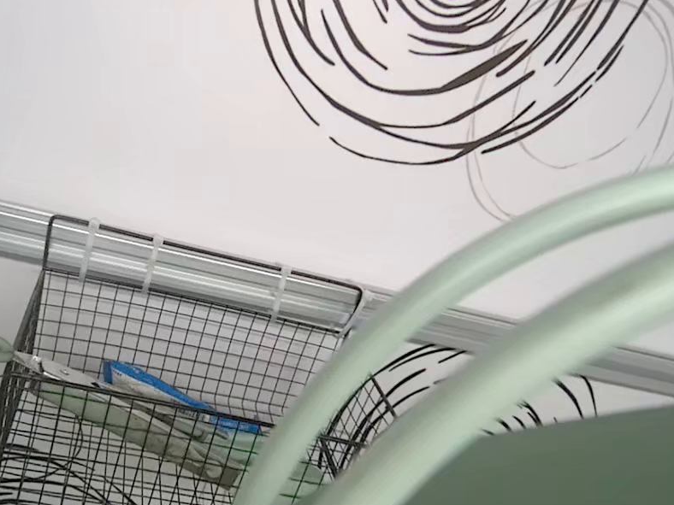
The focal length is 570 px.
Kindly provide the distance between the surface at (223, 159) and the surface at (340, 44).
Answer:
5 inches
Compute the norm of the vector from the surface at (358, 290) to the surface at (23, 165).
Answer:
11 inches
How far are the surface at (351, 26) and the surface at (472, 9) from each other?
Answer:
4 inches
